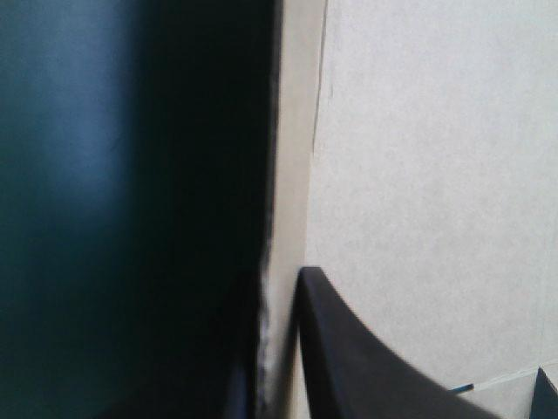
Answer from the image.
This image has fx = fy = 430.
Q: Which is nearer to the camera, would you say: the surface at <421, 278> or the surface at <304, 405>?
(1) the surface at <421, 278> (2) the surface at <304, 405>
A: (2) the surface at <304, 405>
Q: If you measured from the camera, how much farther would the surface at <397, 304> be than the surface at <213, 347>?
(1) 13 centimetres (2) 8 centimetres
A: (1) 13 centimetres
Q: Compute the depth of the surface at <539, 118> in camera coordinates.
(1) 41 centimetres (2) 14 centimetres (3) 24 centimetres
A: (3) 24 centimetres
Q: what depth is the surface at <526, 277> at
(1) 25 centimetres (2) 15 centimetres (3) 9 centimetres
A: (1) 25 centimetres
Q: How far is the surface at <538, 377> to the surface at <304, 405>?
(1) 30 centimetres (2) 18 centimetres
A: (2) 18 centimetres
